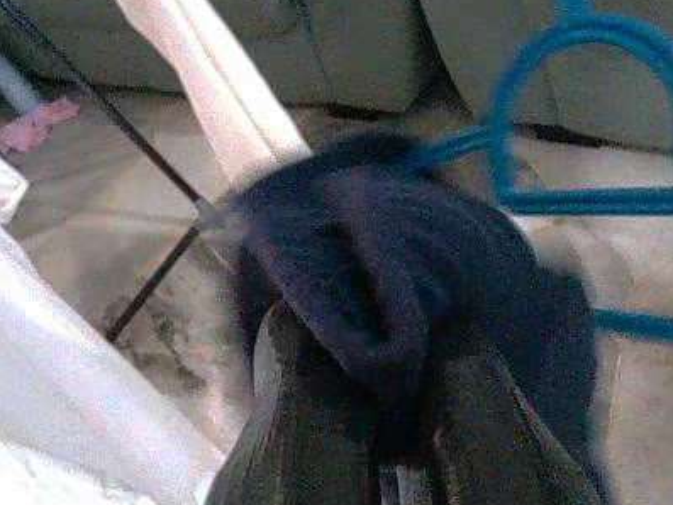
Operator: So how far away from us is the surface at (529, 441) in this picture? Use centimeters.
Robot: It's roughly 6.3 centimeters from the lens.
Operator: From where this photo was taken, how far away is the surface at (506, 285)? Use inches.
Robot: The camera is 3.8 inches from the surface at (506, 285).
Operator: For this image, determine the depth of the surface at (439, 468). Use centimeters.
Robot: Looks like 6.3 centimeters.
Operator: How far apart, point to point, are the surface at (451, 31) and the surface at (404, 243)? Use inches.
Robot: Somewhere around 40.8 inches.
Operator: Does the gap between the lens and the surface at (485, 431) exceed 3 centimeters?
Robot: Yes
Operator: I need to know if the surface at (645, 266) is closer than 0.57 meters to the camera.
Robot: No
